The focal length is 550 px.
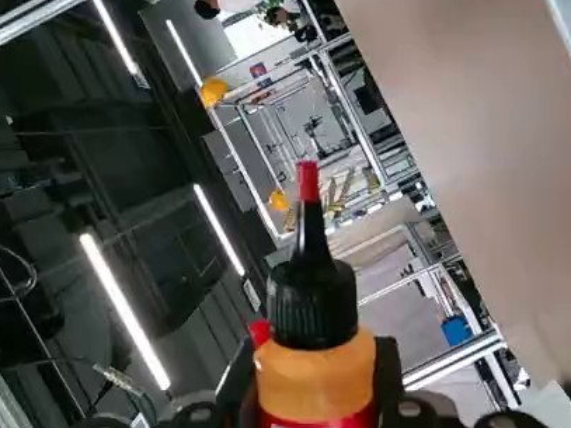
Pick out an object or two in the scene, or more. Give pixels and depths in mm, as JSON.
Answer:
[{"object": "bottle", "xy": [309, 382], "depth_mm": 126}]

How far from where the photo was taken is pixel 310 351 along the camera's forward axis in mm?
129

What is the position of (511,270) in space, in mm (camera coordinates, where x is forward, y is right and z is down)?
(654, 280, 71)

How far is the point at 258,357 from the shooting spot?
136mm

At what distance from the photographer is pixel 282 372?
0.129 metres

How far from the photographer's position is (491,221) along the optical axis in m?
0.629

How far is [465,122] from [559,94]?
25.3 centimetres

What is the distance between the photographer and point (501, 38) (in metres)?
0.303

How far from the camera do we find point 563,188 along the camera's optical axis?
0.324 m

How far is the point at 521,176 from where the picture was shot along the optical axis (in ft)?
1.325

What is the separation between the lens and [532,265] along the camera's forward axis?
0.523 meters

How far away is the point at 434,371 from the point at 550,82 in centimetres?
116.5

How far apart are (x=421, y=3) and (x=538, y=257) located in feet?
0.838

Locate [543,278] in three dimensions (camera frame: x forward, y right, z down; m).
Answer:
(0.502, 0.247, 0.063)
